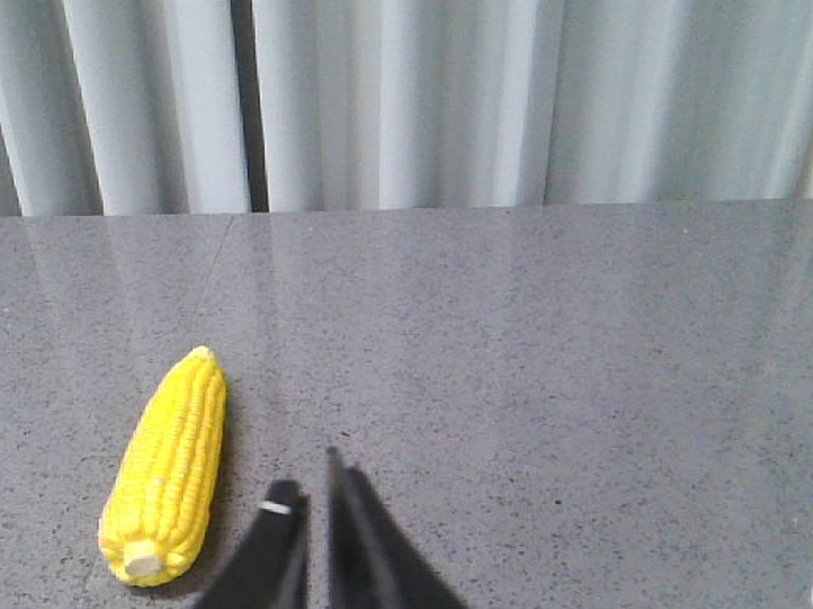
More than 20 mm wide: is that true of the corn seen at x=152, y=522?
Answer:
yep
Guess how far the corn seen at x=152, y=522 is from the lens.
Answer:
Its depth is about 351 mm.
